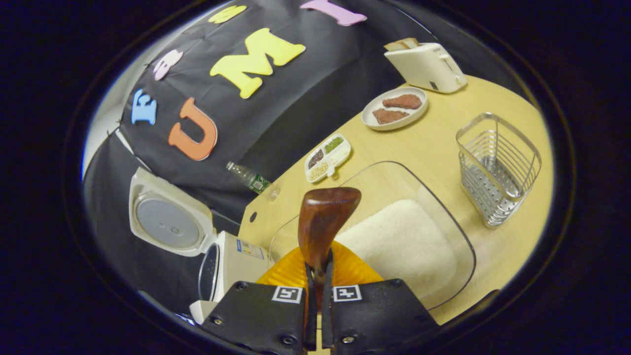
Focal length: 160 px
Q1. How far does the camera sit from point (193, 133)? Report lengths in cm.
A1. 58.2 centimeters

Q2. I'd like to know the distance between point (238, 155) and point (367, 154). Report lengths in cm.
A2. 59.8 centimeters

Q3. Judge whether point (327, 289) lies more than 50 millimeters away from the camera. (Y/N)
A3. Y

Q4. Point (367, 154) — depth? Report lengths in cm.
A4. 36.1 centimeters

